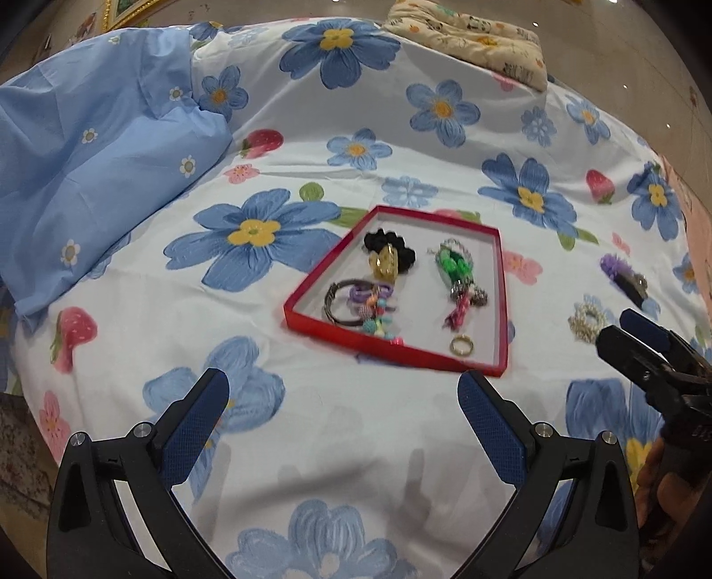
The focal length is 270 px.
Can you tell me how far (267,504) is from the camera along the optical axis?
0.117m

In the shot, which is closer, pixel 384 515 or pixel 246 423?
pixel 384 515

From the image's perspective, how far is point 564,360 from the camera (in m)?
0.215

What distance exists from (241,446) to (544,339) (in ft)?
0.993

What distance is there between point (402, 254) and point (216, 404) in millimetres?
295

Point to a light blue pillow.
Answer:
[89, 177]

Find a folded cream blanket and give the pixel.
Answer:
(467, 40)

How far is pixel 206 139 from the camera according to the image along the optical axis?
1.673 ft

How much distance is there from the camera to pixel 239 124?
1.921ft

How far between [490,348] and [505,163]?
1.728ft

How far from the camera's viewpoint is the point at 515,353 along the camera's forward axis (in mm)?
228

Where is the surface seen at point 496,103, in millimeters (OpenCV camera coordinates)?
(366, -453, 462)

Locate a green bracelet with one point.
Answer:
(453, 263)

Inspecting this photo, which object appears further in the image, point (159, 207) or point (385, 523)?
point (159, 207)

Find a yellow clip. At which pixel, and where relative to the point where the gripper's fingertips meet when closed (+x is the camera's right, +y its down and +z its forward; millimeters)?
(383, 266), offset (47, -66, 185)

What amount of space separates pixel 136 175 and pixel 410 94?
595 millimetres

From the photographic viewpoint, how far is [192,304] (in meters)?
0.277

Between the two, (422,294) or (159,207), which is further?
(159,207)

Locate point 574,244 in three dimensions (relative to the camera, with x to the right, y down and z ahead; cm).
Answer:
(45.9, -9.7, 39.4)

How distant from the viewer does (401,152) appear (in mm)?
553

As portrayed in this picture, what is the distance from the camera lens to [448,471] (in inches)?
5.00

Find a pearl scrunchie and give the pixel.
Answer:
[587,319]

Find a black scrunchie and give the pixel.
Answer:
(395, 241)
